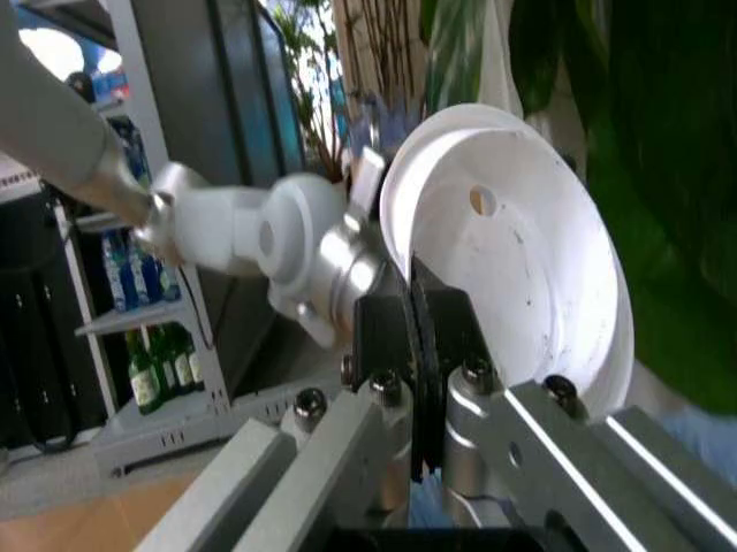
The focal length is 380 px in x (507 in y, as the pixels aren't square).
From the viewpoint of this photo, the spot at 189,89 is 117.7 centimeters away.
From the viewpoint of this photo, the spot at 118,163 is 49.4 centimeters away.
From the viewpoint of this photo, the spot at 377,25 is 160.9 centimeters away.
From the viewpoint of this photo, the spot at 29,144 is 41.1 centimeters away.
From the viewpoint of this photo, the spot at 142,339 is 121.3 centimeters away.
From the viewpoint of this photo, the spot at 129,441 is 111.7 centimeters away.
